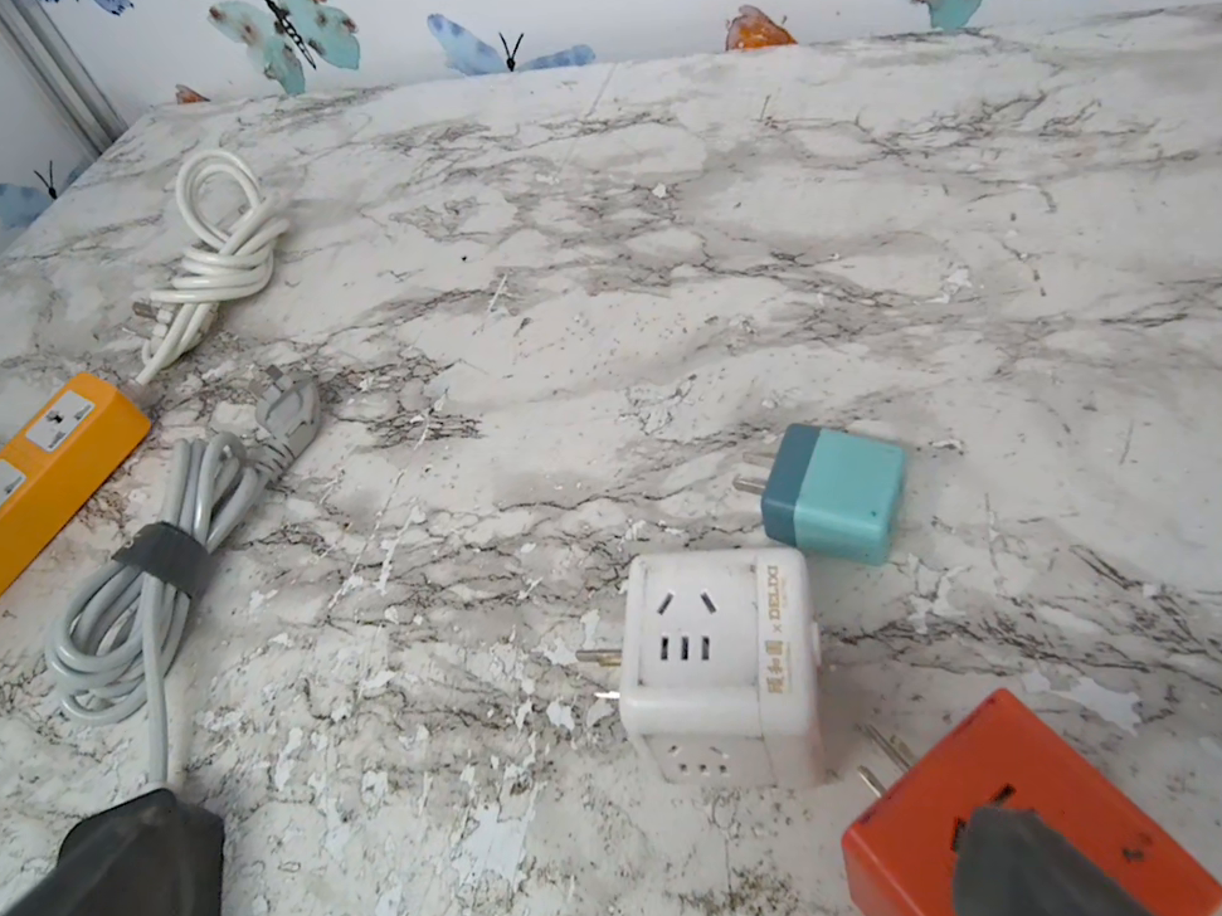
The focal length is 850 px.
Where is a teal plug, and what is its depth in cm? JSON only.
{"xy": [832, 490], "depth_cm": 31.6}
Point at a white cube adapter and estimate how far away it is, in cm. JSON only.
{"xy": [719, 657], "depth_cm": 25.6}
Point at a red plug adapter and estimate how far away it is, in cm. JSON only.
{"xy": [1095, 818], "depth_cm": 20.0}
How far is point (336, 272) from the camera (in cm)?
56.4
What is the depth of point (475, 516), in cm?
39.4
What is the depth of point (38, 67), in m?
0.807
